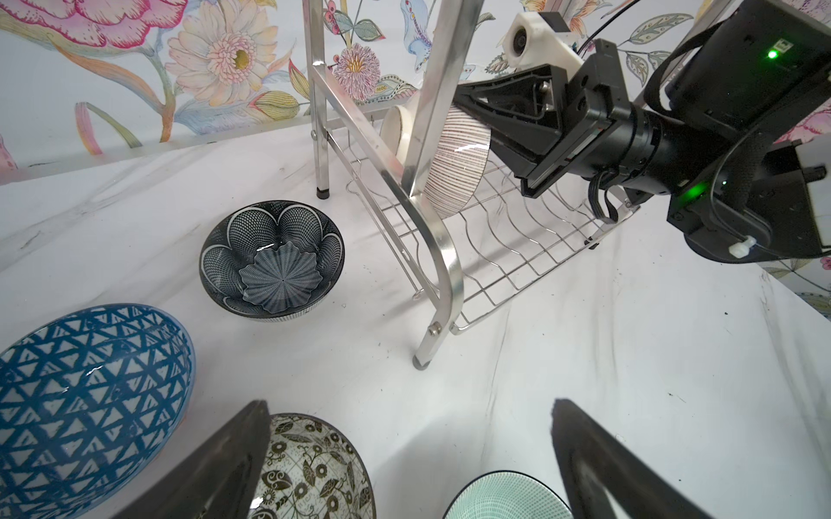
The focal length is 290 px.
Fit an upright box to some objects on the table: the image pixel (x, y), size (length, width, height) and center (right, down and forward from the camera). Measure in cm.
1. black patterned bowl: [277, 260], [10.9, 10.5, 5.4], [-13.1, 0.7, 27.8] cm

